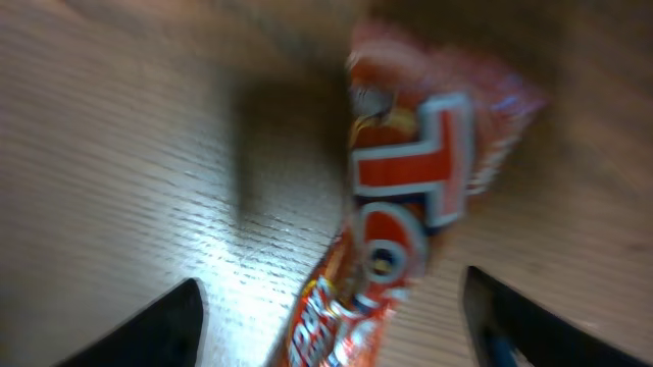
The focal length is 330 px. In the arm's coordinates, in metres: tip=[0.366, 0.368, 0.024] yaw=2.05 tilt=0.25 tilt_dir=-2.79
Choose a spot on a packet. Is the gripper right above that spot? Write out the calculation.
Packet: pixel (445, 106)
Where the gripper would land: (322, 294)
Gap right in the picture: about 0.029 m
Gap up in the picture: about 0.055 m
Picture right, in the arm's axes = (cos(yaw), sin(yaw)) = (cos(2.05), sin(2.05)) = (-0.461, 0.887)
Picture up, in the arm's axes = (-sin(yaw), cos(yaw)) = (-0.887, -0.461)
Move = gap right * picture right + gap up * picture up = 0.029 * (-0.461, 0.887) + 0.055 * (-0.887, -0.461) = (-0.062, 0.000) m
Target = tip + move = (0.366, 0.368) + (-0.062, 0.000) = (0.304, 0.368) m
Distance to move = sqrt((-0.062)^2 + 0.000^2) = 0.062 m
Lined up (within 0.02 m)? 0.062 >= 0.02, so no
